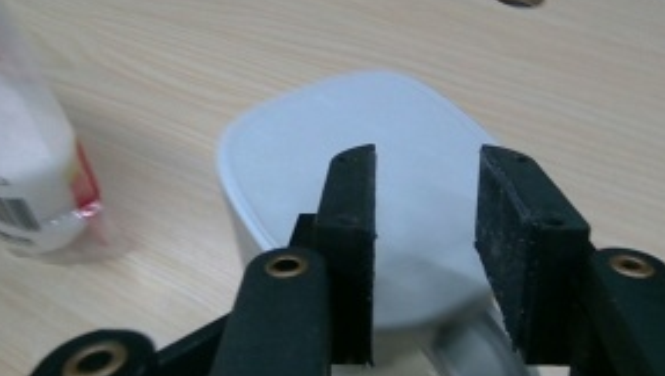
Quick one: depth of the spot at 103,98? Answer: Along the camera's viewing axis, the spot at 103,98 is 34.6cm out.
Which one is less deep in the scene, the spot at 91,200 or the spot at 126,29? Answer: Of the two, the spot at 91,200 and the spot at 126,29, the one nearest the camera is the spot at 91,200.
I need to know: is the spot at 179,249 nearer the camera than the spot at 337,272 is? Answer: no
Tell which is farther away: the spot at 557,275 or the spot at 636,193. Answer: When the spot at 557,275 and the spot at 636,193 are compared by camera distance, the farther is the spot at 636,193.
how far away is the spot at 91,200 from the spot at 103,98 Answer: distance from the spot at 103,98 to the spot at 91,200 is roughly 13.8cm
